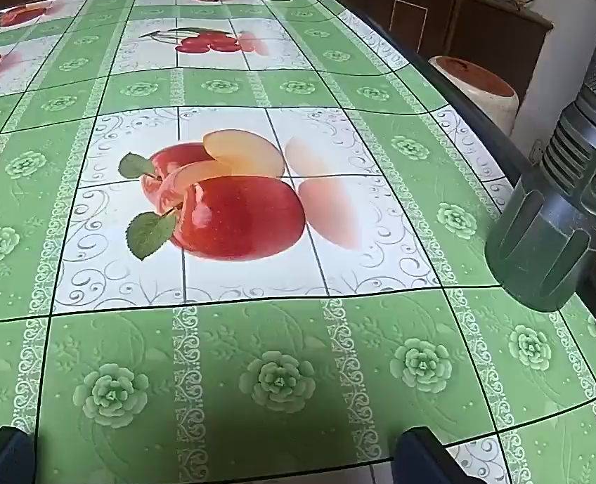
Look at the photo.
Looking through the camera, the spot at [344, 467] is about 10.6 centimetres away.
Between the spot at [13, 257] and the spot at [96, 139], the distance is 8.4 centimetres.
The spot at [377, 479] lies at roughly 10.5 centimetres from the camera.
The distance between the camera and the spot at [13, 257] comes out to 13.9 centimetres.
From where the picture was taken, the spot at [96, 139] is about 19.9 centimetres away.
The spot at [67, 432] appears at a camera distance of 9.8 centimetres.
The spot at [144, 47] has a depth from the camera of 29.5 centimetres.
